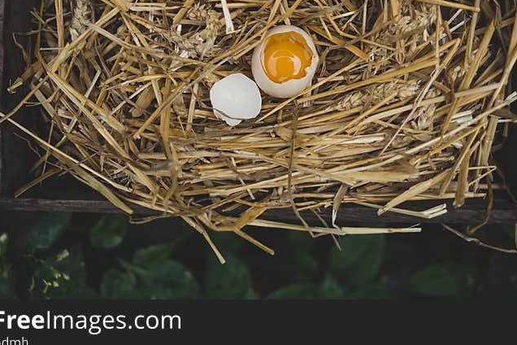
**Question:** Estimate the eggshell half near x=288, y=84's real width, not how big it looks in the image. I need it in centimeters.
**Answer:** Best guess: 4.1 centimeters.

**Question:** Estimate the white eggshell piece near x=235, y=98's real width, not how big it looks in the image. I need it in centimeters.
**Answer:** Best guess: 3.4 centimeters.

